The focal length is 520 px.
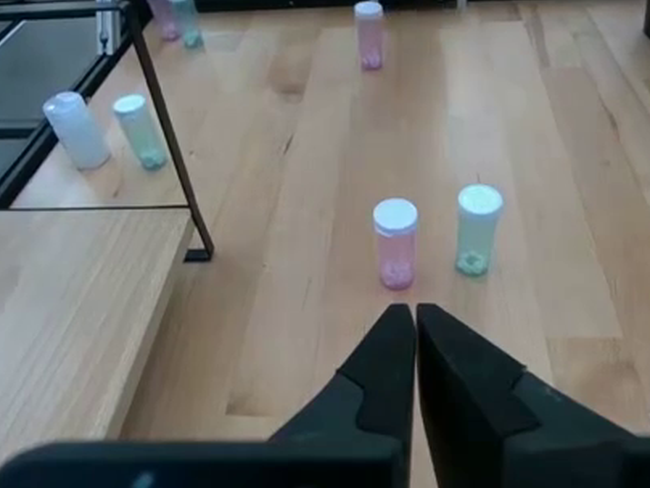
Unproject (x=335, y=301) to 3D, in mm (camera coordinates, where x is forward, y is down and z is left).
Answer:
(352, 39, -8)

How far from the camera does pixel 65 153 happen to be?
51.2 cm

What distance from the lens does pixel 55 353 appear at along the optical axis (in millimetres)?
296

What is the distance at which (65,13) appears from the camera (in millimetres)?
276

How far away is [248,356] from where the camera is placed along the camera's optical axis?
33.1 cm

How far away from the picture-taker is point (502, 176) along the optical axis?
1.365ft

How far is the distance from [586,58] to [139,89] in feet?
1.574

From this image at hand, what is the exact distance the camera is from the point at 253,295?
1.195ft

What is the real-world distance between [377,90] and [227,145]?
6.27 inches

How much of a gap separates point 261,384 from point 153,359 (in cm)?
7.4

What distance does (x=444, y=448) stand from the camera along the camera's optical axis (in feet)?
0.270

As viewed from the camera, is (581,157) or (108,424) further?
(581,157)

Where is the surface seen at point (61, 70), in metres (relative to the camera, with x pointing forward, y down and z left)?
(0.629, -0.202, 0.305)

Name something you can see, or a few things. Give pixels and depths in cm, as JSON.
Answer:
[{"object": "pink bottle", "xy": [396, 242], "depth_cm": 31.5}, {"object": "green bottle", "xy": [478, 231], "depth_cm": 31.8}]

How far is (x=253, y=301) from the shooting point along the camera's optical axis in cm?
36.1

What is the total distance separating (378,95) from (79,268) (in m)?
0.317

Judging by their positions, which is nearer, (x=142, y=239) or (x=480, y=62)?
(x=142, y=239)

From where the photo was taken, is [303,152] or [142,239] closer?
[142,239]
